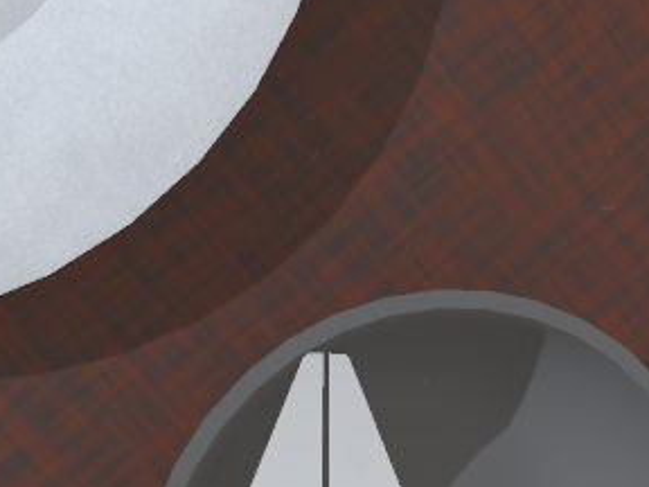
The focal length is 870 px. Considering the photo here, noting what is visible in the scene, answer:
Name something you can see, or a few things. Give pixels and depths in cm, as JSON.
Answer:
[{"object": "bowl", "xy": [492, 481], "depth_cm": 18.0}]

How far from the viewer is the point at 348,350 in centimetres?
16.3

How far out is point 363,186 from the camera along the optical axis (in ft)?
0.562

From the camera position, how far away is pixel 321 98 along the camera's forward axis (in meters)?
0.167

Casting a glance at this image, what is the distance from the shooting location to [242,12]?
149 mm

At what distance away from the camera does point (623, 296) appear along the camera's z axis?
0.182 meters

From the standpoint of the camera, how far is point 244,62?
0.492 ft

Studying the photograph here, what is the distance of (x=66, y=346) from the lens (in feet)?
0.551
